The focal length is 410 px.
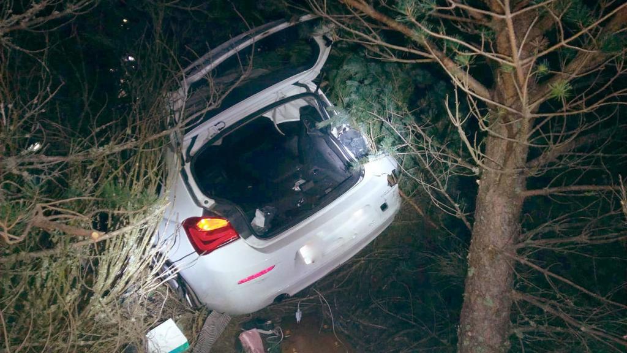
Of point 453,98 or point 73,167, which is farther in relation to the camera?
point 453,98

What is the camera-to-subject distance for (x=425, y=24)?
9.05ft

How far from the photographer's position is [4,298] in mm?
2658

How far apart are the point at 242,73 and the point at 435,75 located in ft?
6.58

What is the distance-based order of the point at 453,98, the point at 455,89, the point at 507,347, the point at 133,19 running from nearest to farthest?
1. the point at 455,89
2. the point at 507,347
3. the point at 453,98
4. the point at 133,19

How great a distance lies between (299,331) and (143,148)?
2.28m

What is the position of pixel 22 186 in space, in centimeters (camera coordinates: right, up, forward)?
(-222, -8, 314)

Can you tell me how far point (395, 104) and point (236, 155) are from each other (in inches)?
62.7

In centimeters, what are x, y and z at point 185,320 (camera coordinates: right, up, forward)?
(-119, -133, 380)

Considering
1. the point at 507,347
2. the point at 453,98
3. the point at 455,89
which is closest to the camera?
the point at 455,89

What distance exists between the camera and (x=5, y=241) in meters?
2.39

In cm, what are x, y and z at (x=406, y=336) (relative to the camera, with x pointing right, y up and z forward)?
(94, -162, 416)

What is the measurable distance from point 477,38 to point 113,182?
3244 mm

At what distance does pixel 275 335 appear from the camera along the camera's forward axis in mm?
3938

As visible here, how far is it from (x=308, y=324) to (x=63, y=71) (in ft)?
11.8

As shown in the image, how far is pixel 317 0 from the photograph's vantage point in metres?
3.95

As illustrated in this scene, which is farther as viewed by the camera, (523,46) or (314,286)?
(314,286)

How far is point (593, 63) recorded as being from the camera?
2.56m

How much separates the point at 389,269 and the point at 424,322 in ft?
2.19

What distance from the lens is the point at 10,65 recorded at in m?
3.62

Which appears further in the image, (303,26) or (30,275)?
(303,26)

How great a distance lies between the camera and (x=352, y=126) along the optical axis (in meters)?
3.89

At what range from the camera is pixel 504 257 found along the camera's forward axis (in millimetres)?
3207
